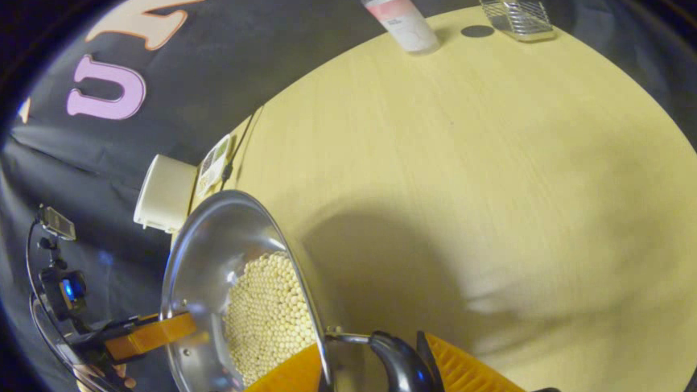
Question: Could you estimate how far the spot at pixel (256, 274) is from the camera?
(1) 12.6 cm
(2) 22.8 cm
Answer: 2

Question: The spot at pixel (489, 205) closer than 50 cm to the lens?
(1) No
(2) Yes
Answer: 2

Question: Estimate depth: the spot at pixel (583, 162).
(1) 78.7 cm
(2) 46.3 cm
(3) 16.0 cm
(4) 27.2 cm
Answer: 3

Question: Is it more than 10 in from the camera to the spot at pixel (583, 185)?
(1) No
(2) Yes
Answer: 1

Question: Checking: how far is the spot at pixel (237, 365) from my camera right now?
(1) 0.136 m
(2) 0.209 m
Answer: 2

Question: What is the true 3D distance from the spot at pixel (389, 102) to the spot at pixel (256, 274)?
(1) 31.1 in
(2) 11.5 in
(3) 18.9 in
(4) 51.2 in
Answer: 2

